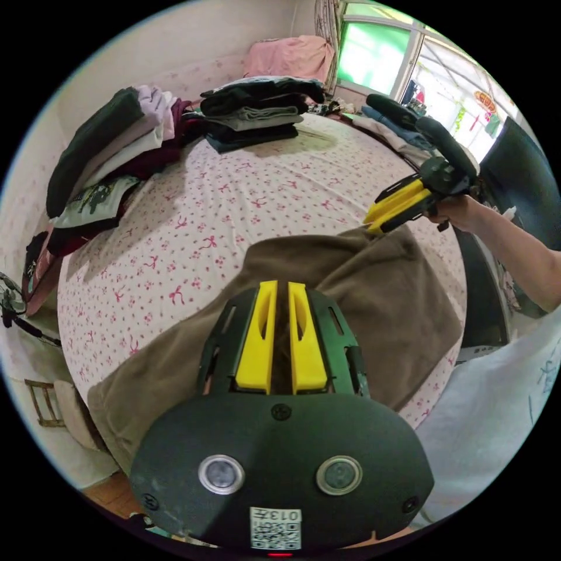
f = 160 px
A string stretched from the spot at pixel 310,209 to the spot at pixel 302,258 would measure 117 mm.
The vector from the spot at pixel 342,229 to the spot at pixel 210,284 has a length of 234 mm.
Measured from the camera, the spot at pixel 310,209 is 279 mm away.
Taking depth into account, the spot at pixel 275,185 and the spot at pixel 248,228 are 124 mm apart.
